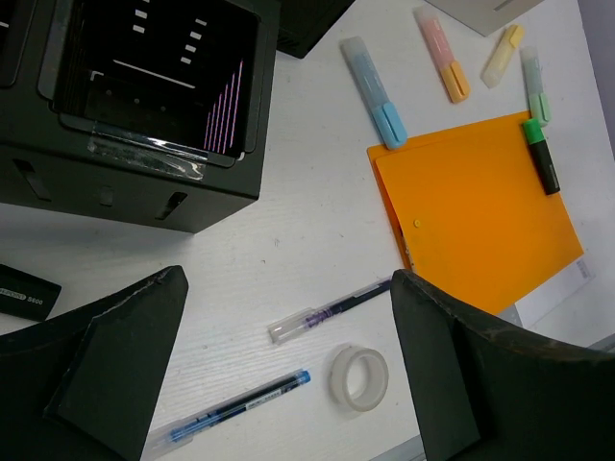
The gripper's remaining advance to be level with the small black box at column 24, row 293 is three centimetres.
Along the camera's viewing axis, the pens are thirty-three centimetres out.
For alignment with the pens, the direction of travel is right.
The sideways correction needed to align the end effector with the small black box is sixteen centimetres to the left.
